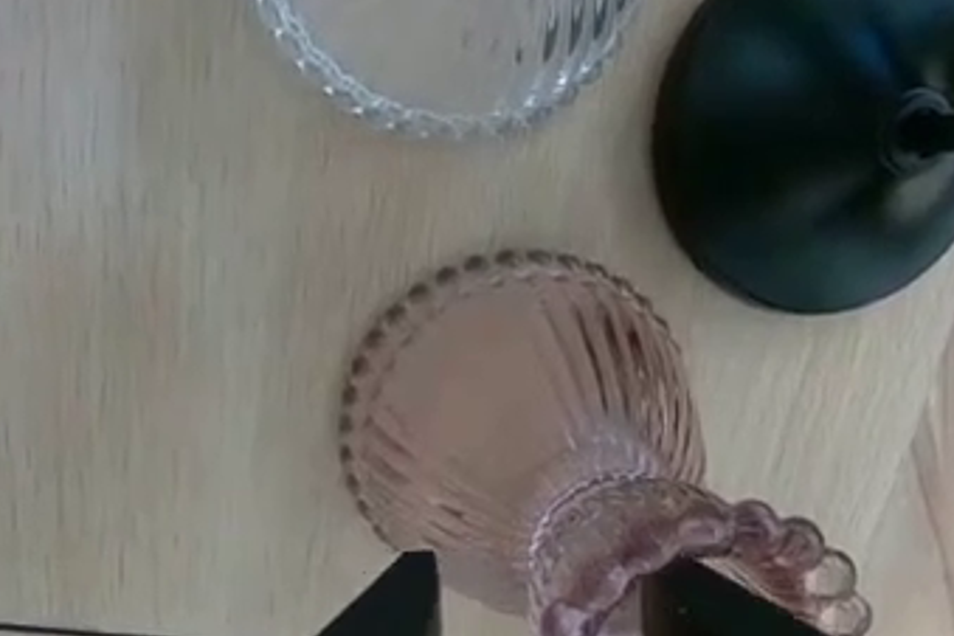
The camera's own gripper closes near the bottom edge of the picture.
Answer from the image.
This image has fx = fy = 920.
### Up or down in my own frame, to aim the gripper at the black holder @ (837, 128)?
up

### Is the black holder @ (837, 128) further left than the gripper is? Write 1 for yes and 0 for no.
0

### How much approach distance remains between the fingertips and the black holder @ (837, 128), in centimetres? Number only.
7.5

